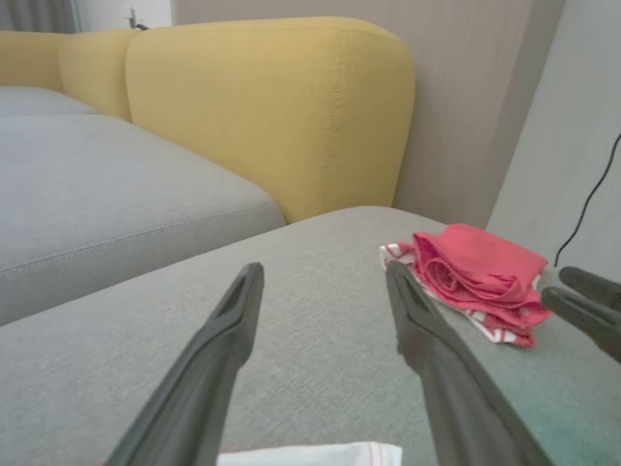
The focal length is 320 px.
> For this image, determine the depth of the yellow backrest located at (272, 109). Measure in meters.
0.681
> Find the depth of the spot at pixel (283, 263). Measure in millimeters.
354
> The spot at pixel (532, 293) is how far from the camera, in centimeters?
27.7
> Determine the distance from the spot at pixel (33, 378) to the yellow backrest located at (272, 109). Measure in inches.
23.8
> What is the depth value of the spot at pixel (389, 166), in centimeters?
75.9
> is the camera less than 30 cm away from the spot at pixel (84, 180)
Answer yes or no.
No.
